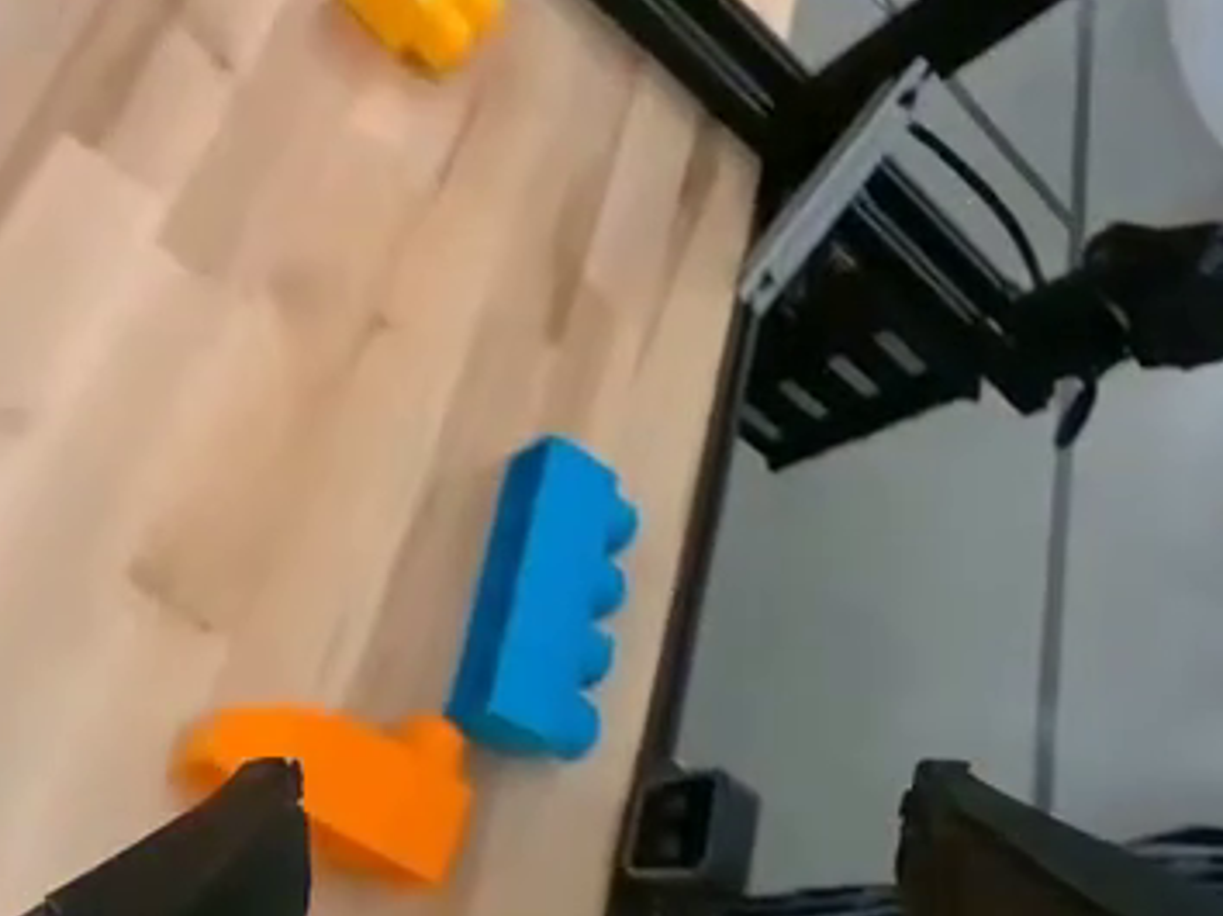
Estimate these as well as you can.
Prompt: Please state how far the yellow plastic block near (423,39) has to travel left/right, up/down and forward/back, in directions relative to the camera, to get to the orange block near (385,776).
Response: left: 0.004 meters, down: 0.311 meters, back: 0.116 meters

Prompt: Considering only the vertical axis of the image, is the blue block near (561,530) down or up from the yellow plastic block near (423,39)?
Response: down

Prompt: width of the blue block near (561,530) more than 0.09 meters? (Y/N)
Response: N

